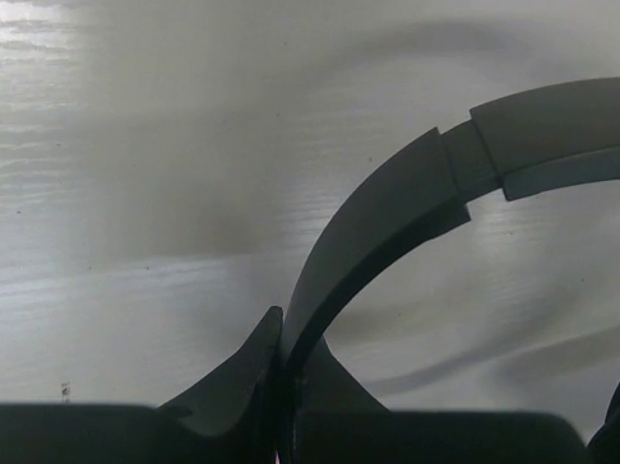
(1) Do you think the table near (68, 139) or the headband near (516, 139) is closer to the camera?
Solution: the headband
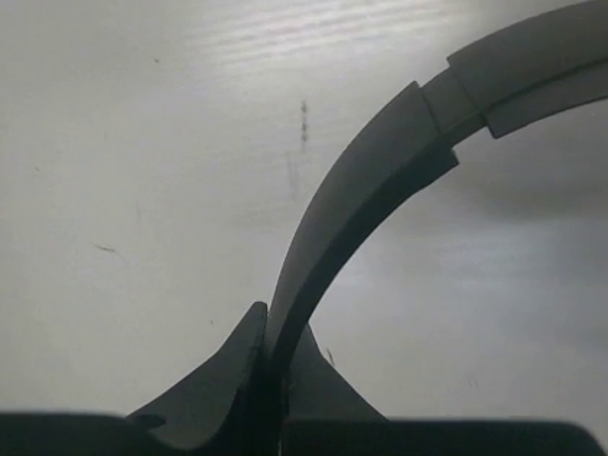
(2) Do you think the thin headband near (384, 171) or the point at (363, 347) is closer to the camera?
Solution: the thin headband near (384, 171)
